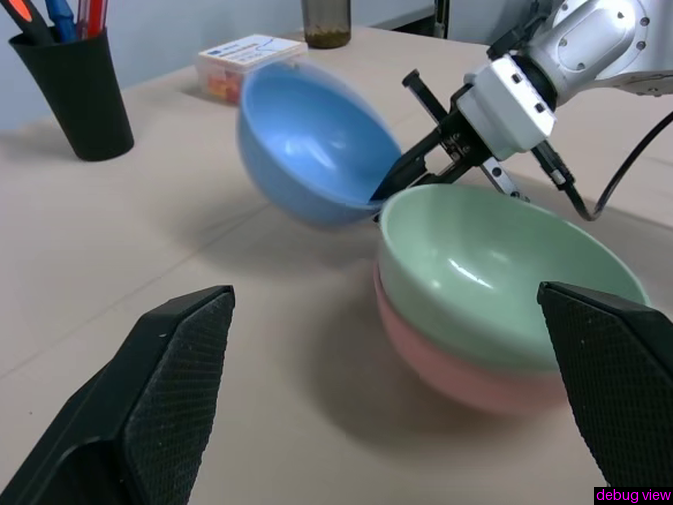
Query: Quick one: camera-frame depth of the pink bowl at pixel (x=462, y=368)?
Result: 19.3 cm
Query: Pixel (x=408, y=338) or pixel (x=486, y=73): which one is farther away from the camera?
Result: pixel (x=486, y=73)
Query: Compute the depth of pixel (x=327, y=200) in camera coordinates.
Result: 27.4 cm
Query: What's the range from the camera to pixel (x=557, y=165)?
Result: 27.8 cm
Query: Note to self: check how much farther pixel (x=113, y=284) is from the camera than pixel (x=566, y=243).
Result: 8.7 cm
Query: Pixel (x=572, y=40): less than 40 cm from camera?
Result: yes
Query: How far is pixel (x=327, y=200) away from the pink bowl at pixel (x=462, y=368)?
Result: 12.9 cm
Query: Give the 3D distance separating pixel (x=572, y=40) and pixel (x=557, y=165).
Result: 7.3 cm
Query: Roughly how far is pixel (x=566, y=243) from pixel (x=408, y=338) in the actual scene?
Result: 12.1 cm
